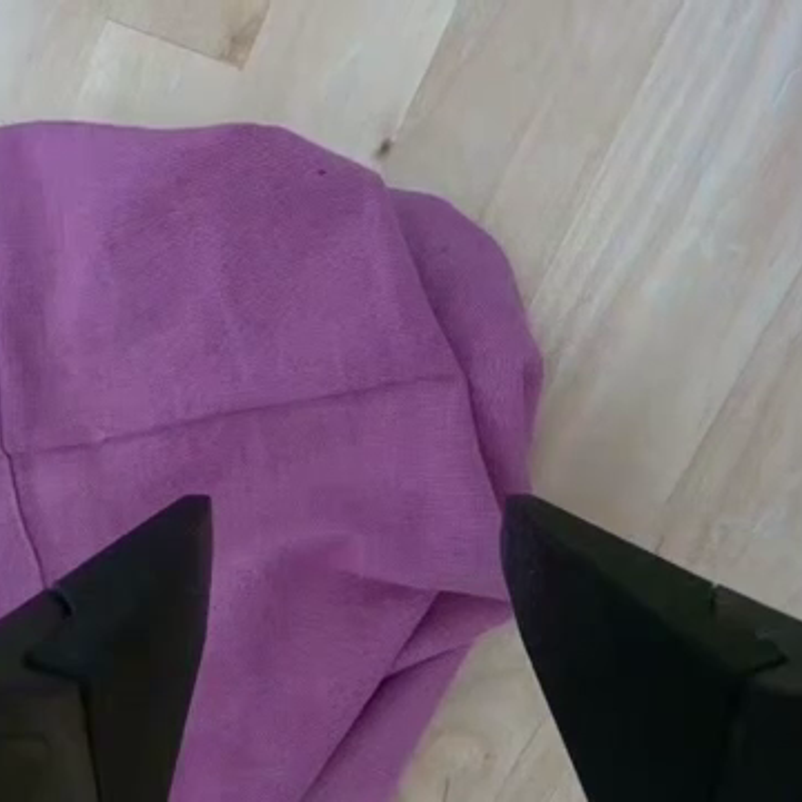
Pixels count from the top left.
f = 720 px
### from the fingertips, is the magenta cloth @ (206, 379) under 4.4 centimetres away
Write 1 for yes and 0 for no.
0

